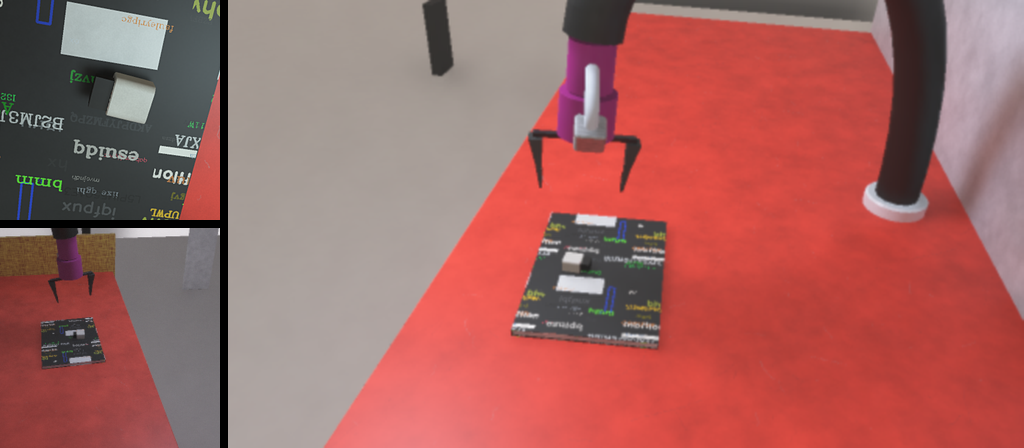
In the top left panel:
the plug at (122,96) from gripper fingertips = 10.4 cm.
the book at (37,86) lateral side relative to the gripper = Left.
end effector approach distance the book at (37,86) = 11.7 cm.
